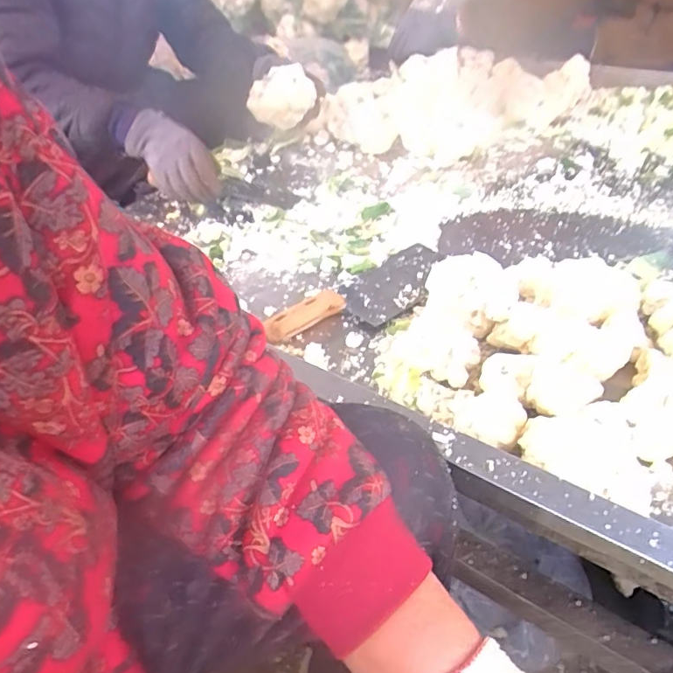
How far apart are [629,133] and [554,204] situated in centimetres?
32.4

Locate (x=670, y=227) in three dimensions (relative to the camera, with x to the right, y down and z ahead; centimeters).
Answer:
(48.2, -15.7, 75.9)

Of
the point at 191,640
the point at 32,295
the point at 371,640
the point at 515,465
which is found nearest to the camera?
the point at 32,295

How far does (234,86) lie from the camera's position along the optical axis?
1.066 metres

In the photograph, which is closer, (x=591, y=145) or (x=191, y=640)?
(x=191, y=640)

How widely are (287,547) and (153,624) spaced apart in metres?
0.159

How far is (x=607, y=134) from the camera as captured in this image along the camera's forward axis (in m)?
1.013

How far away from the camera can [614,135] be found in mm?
1010

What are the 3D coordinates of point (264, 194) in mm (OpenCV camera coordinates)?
(-123, -241, 879)

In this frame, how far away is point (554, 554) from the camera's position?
691 millimetres

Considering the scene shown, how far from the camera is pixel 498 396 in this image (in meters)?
0.489

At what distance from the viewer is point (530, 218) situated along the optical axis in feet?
2.655

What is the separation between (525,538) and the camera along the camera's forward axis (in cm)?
70.3

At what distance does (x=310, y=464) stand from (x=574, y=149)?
96.3 centimetres

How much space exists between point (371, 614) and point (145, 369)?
16.2 centimetres

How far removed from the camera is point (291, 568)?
25.8cm

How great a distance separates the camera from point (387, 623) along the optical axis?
0.249 metres

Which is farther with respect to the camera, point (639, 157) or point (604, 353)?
point (639, 157)

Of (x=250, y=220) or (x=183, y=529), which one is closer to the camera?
(x=183, y=529)

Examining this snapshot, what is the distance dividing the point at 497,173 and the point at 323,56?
99.5 cm

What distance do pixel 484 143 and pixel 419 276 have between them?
397 millimetres

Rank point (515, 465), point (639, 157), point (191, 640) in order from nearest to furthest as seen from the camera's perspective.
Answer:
point (191, 640)
point (515, 465)
point (639, 157)

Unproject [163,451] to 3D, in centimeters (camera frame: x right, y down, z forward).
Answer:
(-9.7, 6.4, 28.4)
